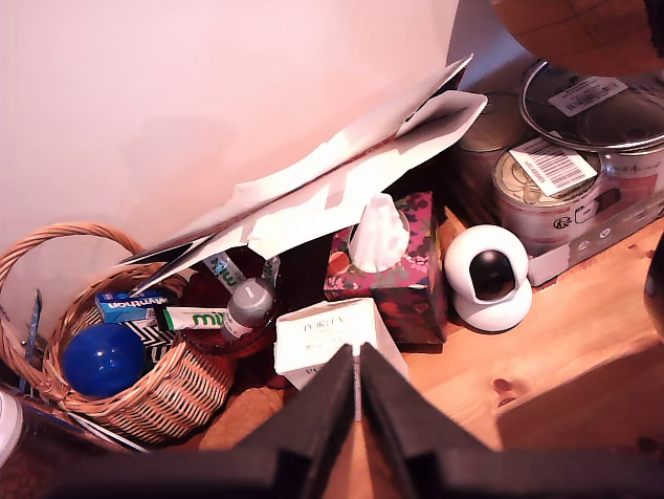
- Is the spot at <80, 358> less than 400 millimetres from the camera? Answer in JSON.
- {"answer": false}
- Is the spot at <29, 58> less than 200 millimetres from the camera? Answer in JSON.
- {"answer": false}
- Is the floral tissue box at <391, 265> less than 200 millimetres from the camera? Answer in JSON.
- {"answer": false}
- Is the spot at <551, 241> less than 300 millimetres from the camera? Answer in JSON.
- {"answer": false}
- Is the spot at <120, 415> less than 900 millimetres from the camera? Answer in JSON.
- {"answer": true}
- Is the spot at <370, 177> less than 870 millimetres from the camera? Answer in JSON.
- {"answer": true}
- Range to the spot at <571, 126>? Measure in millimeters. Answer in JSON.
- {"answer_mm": 505}
